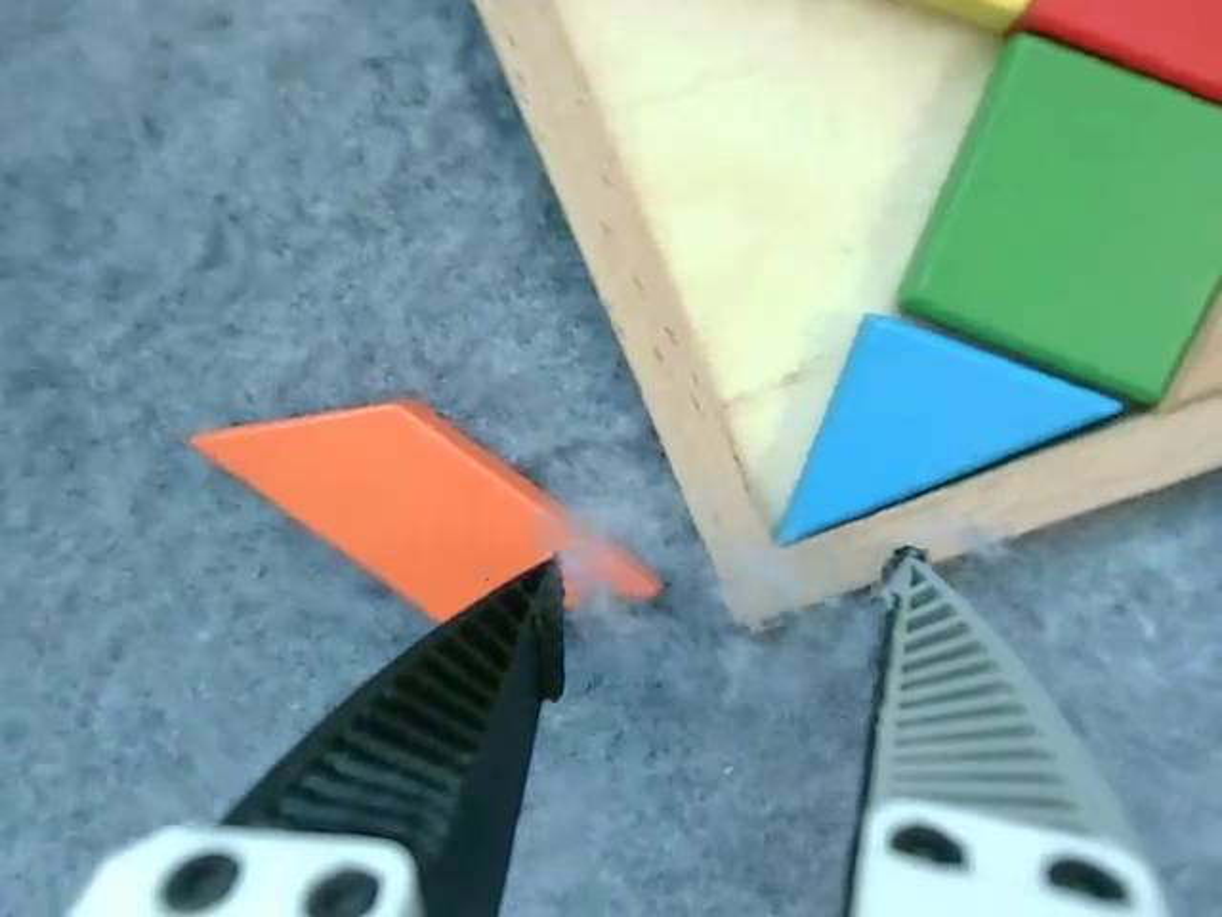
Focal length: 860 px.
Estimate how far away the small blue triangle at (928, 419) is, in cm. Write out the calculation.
True span ≈ 2.3 cm
Edges: (887, 318), (951, 477)
Span in pixels = √((951 − 887)² + (477 − 318)²) = 171 px
Distance from the camera = focal length × true span / span in pixels = 860 × 2.3 / 171 = 11.6 cm
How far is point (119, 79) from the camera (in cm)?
13.5
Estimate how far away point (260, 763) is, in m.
0.152
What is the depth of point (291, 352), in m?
0.138
